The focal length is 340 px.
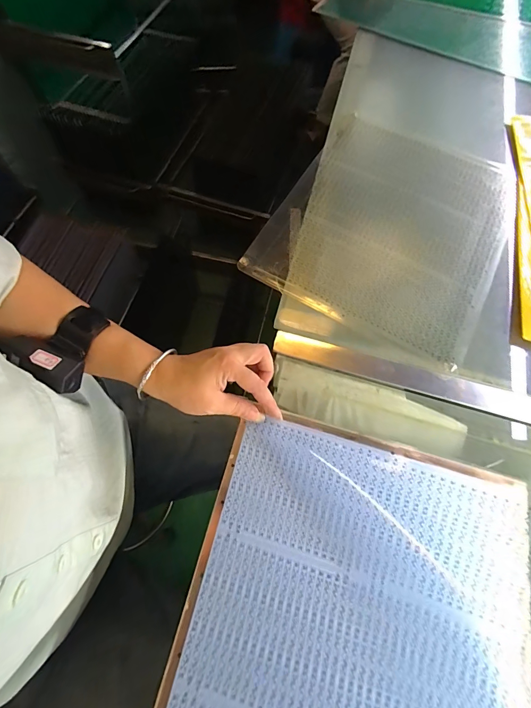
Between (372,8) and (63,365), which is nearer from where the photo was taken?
(63,365)

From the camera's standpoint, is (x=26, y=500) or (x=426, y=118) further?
(x=426, y=118)

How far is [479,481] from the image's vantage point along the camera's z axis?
318 mm

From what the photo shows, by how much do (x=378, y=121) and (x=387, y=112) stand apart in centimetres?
3.1

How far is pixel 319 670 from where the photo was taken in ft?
1.07

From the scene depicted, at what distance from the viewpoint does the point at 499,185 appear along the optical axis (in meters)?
0.53

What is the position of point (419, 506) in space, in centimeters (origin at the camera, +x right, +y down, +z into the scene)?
(13.9, 13.7, 33.7)

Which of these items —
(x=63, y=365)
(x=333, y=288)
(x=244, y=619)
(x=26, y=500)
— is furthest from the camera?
(x=333, y=288)

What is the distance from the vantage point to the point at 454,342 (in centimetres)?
43.1

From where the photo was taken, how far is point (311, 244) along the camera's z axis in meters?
0.47

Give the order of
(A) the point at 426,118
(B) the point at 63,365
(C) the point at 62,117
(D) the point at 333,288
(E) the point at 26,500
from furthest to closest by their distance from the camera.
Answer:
(C) the point at 62,117 → (A) the point at 426,118 → (D) the point at 333,288 → (B) the point at 63,365 → (E) the point at 26,500

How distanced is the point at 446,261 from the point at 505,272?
0.245ft

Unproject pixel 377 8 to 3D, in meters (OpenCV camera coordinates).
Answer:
(0.268, -0.840, 0.764)

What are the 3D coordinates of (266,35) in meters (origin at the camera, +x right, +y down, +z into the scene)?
(0.003, -1.360, 1.319)

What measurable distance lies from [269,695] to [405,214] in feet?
1.87

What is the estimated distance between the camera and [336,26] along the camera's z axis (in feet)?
3.84

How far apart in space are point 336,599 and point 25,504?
28.5 cm

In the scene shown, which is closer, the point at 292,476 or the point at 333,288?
the point at 292,476

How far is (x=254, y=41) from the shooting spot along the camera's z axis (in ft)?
4.37

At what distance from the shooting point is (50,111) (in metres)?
0.95

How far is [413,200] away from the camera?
51.4 centimetres

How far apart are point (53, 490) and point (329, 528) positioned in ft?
0.83

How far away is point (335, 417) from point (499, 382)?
0.20m
